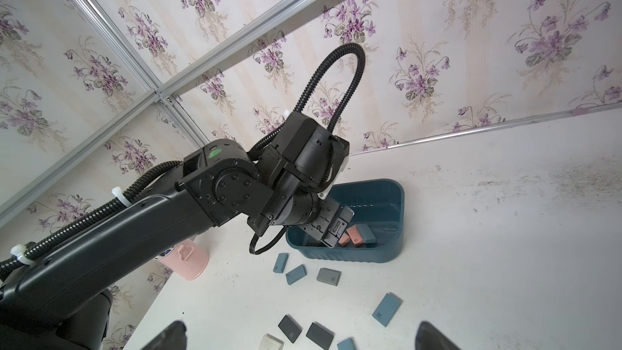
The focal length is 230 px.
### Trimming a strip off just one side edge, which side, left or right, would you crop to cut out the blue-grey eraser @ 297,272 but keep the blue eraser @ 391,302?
left

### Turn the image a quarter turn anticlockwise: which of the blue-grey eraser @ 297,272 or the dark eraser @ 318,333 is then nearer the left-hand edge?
the blue-grey eraser

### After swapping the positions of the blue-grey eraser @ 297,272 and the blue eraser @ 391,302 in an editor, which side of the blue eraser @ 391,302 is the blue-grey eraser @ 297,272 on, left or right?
right

